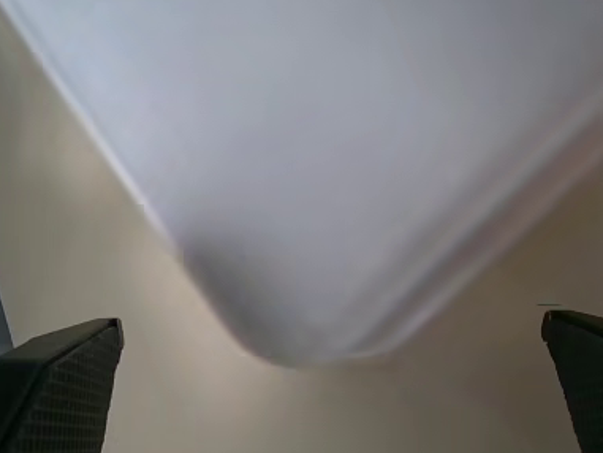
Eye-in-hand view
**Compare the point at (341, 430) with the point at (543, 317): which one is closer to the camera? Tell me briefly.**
The point at (543, 317), I think.

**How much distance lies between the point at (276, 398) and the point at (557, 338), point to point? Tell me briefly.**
Roughly 5.7 centimeters in a straight line.

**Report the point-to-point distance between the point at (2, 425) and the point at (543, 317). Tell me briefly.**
Straight line: 7.7 centimeters.

